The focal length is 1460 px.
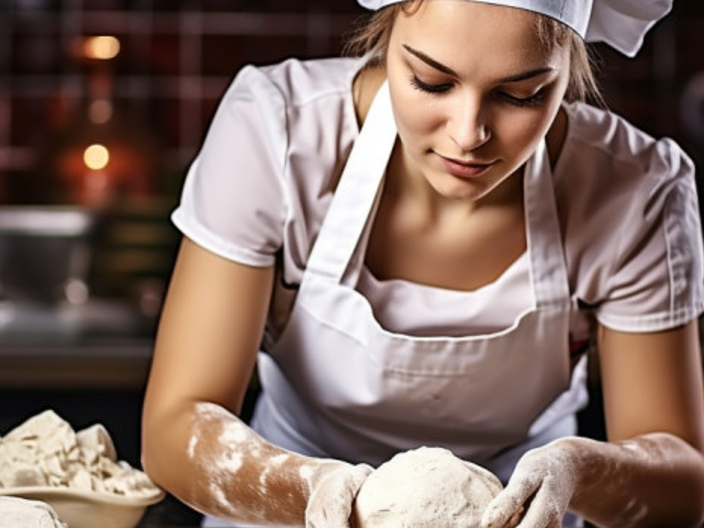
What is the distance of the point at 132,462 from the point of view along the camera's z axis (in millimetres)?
2657

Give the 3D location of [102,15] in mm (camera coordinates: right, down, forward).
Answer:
(-614, -611, 3612)

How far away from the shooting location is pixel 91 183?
352 cm

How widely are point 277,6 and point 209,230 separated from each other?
2.14 metres

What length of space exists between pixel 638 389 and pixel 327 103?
0.47 m

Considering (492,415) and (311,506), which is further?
(492,415)

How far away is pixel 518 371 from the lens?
1680mm

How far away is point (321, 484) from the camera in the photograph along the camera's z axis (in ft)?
4.24

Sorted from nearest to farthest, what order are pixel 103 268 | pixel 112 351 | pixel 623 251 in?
pixel 623 251 → pixel 112 351 → pixel 103 268

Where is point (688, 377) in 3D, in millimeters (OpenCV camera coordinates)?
(373, 126, 1610)

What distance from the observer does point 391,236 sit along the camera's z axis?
5.52 ft

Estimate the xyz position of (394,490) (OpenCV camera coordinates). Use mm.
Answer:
(36, 194, 1247)

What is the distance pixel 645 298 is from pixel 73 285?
2066 millimetres

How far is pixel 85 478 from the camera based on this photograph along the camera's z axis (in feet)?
4.68

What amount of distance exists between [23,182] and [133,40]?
44 cm

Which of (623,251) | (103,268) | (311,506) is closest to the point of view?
(311,506)

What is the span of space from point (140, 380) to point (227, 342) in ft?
4.15

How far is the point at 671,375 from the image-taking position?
63.0 inches

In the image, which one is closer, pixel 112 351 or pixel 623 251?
pixel 623 251

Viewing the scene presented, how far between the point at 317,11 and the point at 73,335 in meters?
1.01

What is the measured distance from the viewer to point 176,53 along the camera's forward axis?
11.9 ft

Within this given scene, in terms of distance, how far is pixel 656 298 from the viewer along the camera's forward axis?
162cm

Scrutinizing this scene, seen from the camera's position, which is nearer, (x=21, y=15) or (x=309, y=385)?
(x=309, y=385)
